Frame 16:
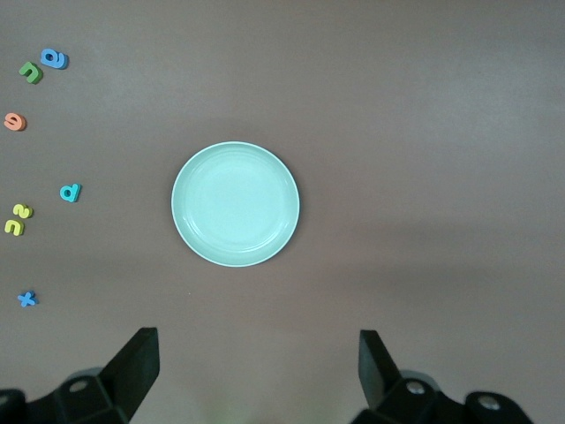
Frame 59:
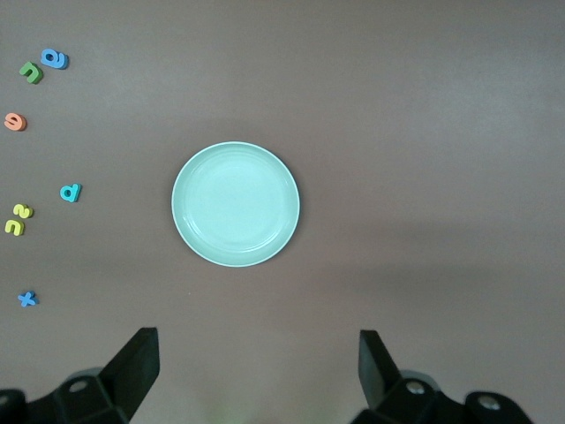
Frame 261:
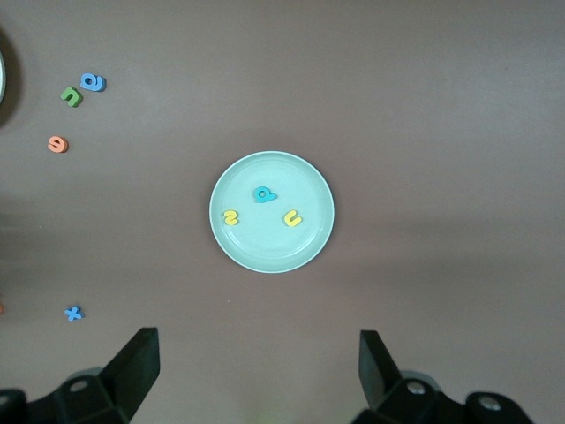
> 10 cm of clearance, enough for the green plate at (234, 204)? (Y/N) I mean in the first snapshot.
N.
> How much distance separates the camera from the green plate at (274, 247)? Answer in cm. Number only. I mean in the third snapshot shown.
57.8
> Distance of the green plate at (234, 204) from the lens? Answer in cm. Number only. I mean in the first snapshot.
55.3
